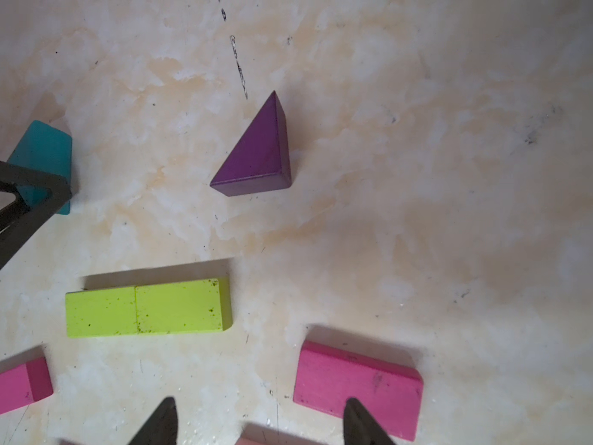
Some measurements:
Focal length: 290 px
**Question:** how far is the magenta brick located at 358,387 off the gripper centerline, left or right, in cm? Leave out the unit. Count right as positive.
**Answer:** 5.2

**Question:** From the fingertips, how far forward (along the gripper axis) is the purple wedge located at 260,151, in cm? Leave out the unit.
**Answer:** 9.5

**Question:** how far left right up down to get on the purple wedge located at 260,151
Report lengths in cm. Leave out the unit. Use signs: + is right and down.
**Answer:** 0.1, -6.5

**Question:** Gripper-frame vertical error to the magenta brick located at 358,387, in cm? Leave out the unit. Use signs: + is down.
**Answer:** 3.5

